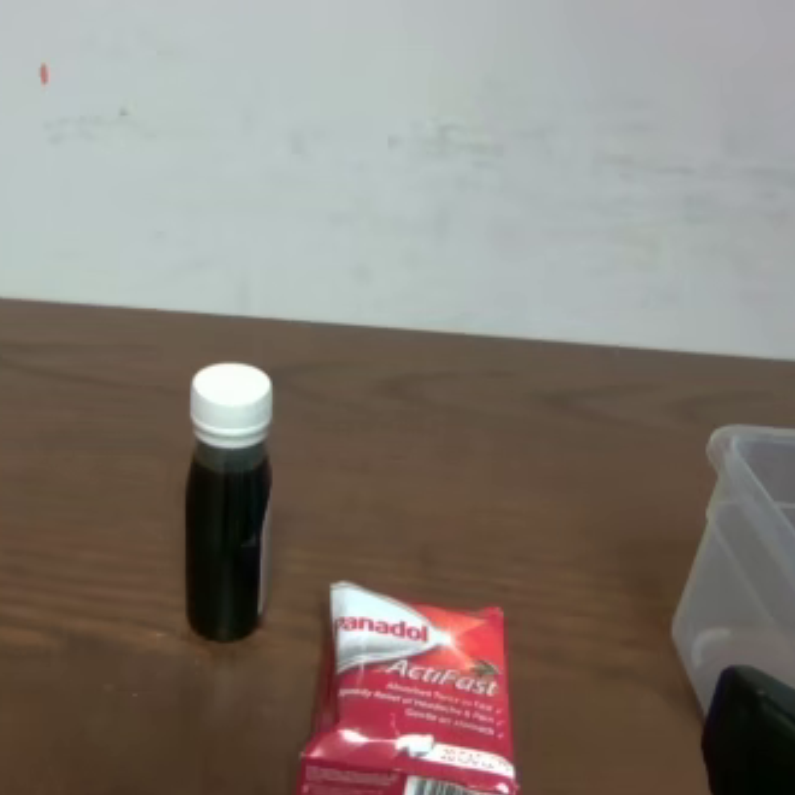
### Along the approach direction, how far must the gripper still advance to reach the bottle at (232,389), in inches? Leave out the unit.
7.4

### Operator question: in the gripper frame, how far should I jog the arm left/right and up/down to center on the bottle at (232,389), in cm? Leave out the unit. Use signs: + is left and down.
(3.0, 3.6)

